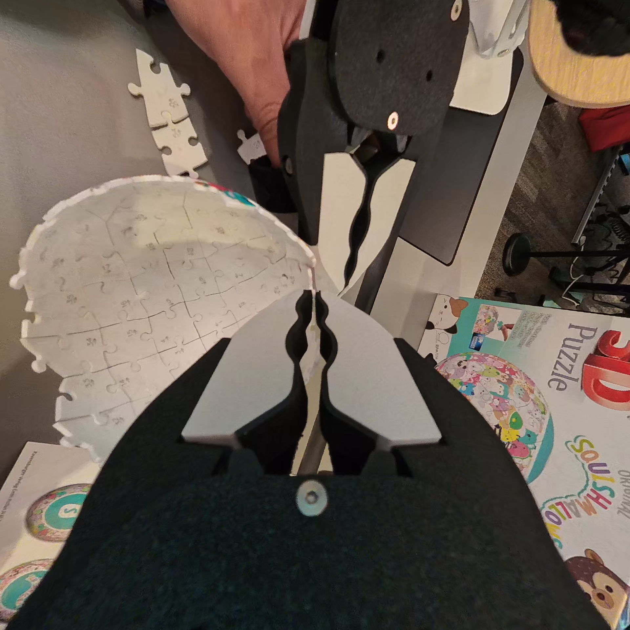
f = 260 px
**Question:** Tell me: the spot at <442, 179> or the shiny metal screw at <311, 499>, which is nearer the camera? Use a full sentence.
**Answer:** Of the shiny metal screw at <311, 499> and the spot at <442, 179>, the one nearer the lens is the shiny metal screw at <311, 499>.

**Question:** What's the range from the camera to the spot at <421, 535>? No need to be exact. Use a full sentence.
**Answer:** In camera coordinates, the spot at <421, 535> has a depth of 4 centimeters.

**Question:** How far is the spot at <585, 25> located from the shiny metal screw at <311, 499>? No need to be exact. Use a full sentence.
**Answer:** From the spot at <585, 25> to the shiny metal screw at <311, 499> it is 12 centimeters.

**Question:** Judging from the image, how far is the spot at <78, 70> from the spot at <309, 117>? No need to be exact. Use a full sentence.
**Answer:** The segment joining the spot at <78, 70> and the spot at <309, 117> has a length of 15 centimeters.

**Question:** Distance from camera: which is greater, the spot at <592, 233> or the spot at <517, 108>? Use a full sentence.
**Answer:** Between the spot at <592, 233> and the spot at <517, 108>, the greater distance from the camera belongs to the spot at <592, 233>.

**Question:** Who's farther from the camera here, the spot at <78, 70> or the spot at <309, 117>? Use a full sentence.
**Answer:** Of the spot at <78, 70> and the spot at <309, 117>, the more remote from the camera is the spot at <78, 70>.

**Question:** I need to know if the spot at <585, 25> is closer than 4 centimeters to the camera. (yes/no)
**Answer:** No

